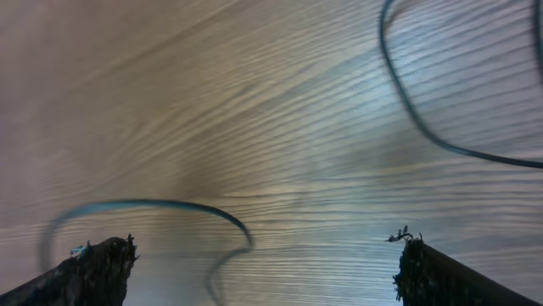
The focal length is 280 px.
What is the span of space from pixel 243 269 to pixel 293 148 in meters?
0.17

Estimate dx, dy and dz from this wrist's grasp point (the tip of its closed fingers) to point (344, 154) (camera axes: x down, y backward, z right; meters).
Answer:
(-0.032, -0.186, 0.077)

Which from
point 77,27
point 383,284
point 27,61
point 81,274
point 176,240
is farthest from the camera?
point 27,61

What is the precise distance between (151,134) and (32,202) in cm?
35.3

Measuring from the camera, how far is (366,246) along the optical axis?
282 millimetres

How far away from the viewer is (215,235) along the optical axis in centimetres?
35.9

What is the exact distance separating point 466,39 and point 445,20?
0.02 meters

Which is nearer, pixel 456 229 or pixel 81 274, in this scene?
pixel 81 274

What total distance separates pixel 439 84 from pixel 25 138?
0.67 metres

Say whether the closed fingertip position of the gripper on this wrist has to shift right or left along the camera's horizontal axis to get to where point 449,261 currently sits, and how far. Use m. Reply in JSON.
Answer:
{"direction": "right", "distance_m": 0.050}

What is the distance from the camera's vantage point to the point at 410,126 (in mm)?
254

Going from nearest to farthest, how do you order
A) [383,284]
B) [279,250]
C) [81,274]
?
1. [81,274]
2. [383,284]
3. [279,250]

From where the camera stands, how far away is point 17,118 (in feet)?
1.71

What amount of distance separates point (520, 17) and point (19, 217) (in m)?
0.82

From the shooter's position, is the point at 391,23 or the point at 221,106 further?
the point at 221,106

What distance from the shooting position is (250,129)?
0.32 meters

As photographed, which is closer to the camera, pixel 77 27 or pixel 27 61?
pixel 77 27

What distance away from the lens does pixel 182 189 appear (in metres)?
0.37

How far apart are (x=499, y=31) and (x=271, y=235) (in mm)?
288

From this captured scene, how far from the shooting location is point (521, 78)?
218 millimetres

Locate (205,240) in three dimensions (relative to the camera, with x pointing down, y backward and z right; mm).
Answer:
(119, -367, -85)

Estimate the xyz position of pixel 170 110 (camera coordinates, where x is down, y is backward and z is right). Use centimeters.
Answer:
(-5.4, -36.8, -13.2)

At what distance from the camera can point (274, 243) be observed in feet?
1.07

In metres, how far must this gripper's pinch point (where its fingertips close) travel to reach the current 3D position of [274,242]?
0.24

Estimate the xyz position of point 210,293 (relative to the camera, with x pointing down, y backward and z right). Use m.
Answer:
(0.193, -0.373, -0.079)

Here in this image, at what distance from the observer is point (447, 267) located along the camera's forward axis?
7.3 cm

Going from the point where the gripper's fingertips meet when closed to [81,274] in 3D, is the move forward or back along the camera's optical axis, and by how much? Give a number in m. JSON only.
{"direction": "back", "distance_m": 0.025}
